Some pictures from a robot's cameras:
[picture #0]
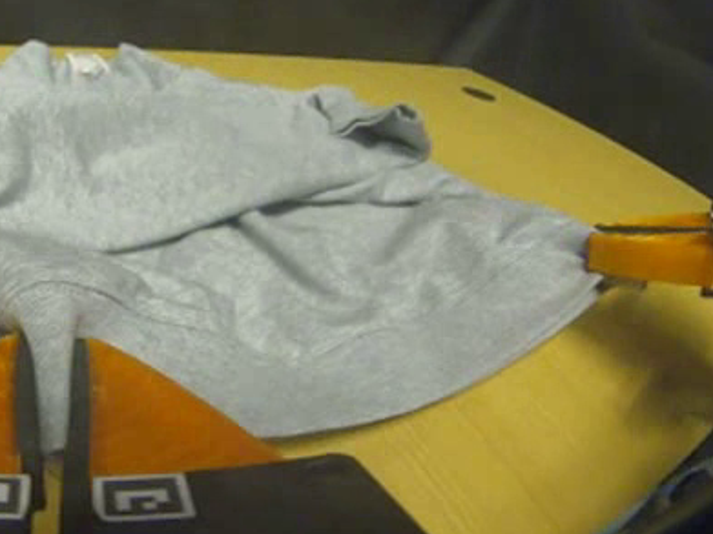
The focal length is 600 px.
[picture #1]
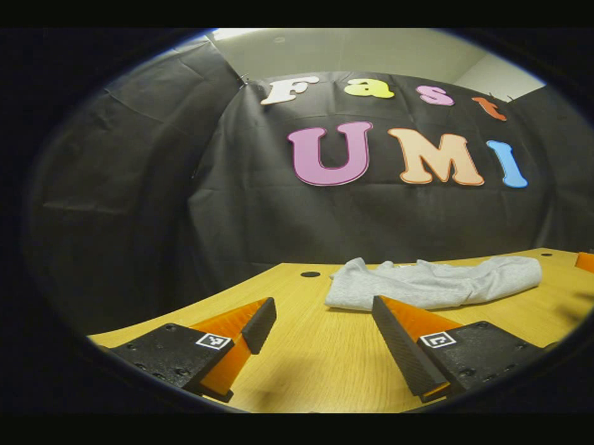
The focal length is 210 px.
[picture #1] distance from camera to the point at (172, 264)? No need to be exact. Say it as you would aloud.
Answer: Sixty centimetres.
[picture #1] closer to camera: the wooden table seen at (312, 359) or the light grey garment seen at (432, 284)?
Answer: The wooden table.
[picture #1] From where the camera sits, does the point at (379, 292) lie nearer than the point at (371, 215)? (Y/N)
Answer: Y.
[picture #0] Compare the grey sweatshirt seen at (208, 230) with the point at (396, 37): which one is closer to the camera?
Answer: The grey sweatshirt seen at (208, 230).
